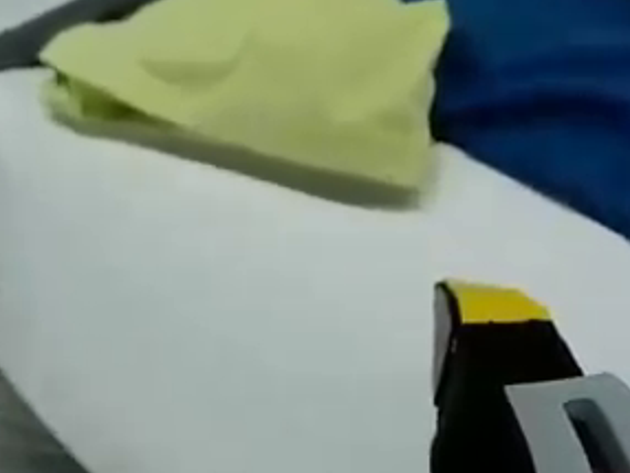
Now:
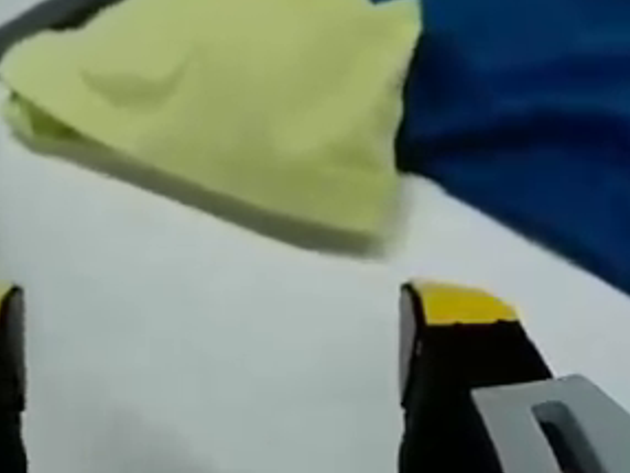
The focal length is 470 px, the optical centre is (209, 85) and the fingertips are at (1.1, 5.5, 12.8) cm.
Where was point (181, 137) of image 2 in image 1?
[239, 112]
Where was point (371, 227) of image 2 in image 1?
[411, 184]
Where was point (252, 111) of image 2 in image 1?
[305, 88]
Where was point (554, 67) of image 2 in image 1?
[561, 58]
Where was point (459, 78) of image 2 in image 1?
[480, 65]
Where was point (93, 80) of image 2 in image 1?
[150, 64]
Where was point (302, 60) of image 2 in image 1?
[348, 47]
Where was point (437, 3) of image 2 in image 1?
[461, 4]
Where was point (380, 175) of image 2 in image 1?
[419, 143]
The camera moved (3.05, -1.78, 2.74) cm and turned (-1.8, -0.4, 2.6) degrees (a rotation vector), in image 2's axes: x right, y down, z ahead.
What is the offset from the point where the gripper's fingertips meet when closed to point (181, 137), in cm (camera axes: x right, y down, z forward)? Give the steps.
In image 1: (239, 112)
Lens distortion: small
Without the rotation = (239, 112) rotated by (1.8, 0.4, -2.6) degrees = (243, 96)
Parallax in x = 243 - 181 = 62 px
Pixels from centre = 243 - 209 = 34 px
Depth = (focal length × move right - pixels from centre × move ahead) / parallax = (470 × 3.05 - 34 × 2.74) / 62 = (1433.5 - 93.16) / 62 = 1340.34 / 62 = 21.6 cm
Right of the camera = (x - centre x) × depth / focal length = (181 - 209) × 21.6 / 470 = -1.3 cm
Down from the camera = (y - centre y) × depth / focal length = (137 - 85) × 21.6 / 470 = 2.4 cm
Offset = (right, down, depth) - fingertips = (-1.3, 2.4, 21.6) - (1.1, 5.5, 12.8) = (-2.4, -3.1, 8.8) cm
Between the fingers? no
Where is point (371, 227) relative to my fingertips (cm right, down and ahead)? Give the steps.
In image 1: (411, 184)
Lens distortion: large, but it has little effect on this depth
Without the rotation = (411, 184) rotated by (1.8, 0.4, -2.6) degrees = (418, 160)
Parallax in y = 160 - 227 = -67 px
Pixels from centre = 160 - 85 = 75 px
Depth = (focal length × move down - pixels from centre × move ahead) / parallax = (470 × (-1.78) - 75 × 2.74) / (-67) = (-836.6 - 205.5) / (-67) = -1042.1 / (-67) = 15.6 cm
Right of the camera ≈ 5.8 cm
Down from the camera ≈ 5.1 cm
Offset = (right, down, depth) - fingertips = (5.8, 5.1, 15.6) - (1.1, 5.5, 12.8) = (4.7, -0.4, 2.8) cm
Between the fingers? no
